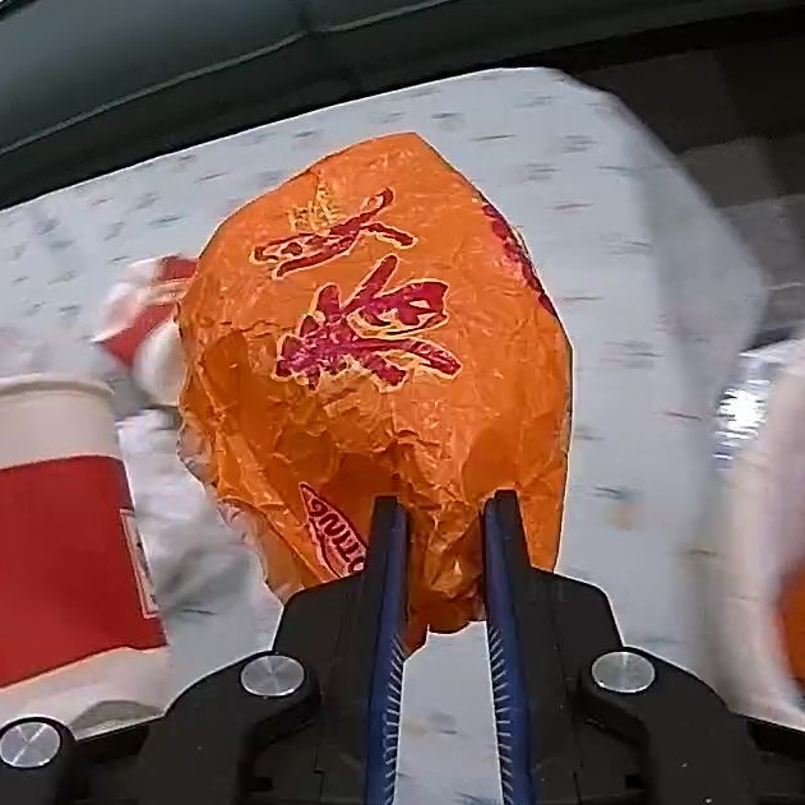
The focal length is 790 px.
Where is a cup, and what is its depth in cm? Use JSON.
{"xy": [12, 475], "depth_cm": 15.2}
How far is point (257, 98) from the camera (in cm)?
93.3
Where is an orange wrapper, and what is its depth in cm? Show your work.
Pixel: (374, 337)
Edges: (222, 504), (542, 289)
Size in the image = sqrt((542 - 222)^2 + (504 - 289)^2) = 386 px
Real size: about 7.2 cm
Distance from the camera = focal length * real size / size in the image = 790 * 7.2 / 386 = 14.7 cm
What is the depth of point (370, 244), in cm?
15.5
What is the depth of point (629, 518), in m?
0.30
